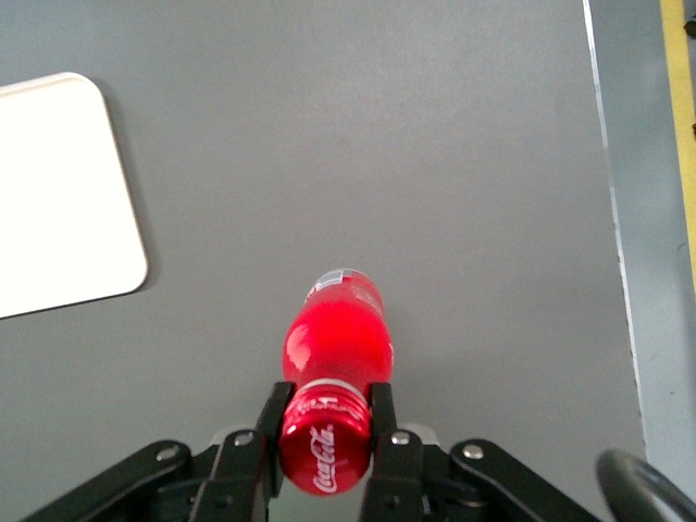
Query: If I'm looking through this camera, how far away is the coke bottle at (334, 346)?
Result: 15.7 cm.
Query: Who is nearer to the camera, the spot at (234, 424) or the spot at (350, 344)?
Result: The spot at (350, 344).
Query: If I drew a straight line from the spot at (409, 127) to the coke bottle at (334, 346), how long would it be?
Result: 38.7 cm.
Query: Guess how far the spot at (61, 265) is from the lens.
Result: 52.5 cm.
